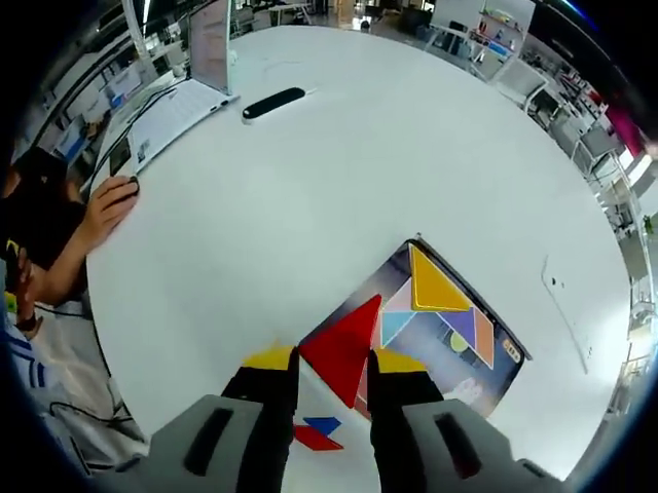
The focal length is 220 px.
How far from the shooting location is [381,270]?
189 millimetres

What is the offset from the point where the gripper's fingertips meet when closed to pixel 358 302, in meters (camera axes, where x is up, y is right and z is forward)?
(0.009, 0.010, 0.051)

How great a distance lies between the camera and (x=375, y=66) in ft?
1.29

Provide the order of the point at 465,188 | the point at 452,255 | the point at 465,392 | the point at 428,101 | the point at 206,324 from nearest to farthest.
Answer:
the point at 465,392 < the point at 206,324 < the point at 452,255 < the point at 465,188 < the point at 428,101

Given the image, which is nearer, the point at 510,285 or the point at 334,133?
the point at 510,285

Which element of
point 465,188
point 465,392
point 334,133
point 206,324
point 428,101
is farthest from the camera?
point 428,101

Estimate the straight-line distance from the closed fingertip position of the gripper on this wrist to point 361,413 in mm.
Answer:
82

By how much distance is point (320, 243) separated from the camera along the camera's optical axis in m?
0.22

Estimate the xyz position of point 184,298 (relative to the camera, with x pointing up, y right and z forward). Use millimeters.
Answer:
(-56, -164, 196)

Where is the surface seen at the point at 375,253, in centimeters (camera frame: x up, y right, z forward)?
(-0.5, 4.3, 21.4)

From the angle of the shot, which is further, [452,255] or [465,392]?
[452,255]

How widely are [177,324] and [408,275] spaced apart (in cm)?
24.7

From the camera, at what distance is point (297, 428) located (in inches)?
5.92

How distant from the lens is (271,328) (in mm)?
187

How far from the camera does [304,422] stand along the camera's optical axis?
0.15m

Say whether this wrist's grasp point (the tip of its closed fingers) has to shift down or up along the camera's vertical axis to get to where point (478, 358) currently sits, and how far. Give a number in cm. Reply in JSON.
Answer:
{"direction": "down", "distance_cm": 4.9}

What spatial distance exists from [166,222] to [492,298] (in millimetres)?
420

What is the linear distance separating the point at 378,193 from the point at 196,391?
0.30m

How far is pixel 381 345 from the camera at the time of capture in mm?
164

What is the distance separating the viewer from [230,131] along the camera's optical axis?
29.2cm

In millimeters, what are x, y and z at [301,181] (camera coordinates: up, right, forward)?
(78, -36, 246)

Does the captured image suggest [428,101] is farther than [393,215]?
Yes

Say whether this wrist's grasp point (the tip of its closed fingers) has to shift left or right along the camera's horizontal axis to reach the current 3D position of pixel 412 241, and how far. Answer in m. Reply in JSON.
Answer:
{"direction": "right", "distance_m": 0.065}

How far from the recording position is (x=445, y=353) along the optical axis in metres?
0.16

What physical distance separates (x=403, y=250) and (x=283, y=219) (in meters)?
0.13

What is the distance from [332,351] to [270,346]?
0.09 m

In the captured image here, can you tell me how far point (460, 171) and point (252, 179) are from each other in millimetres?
282
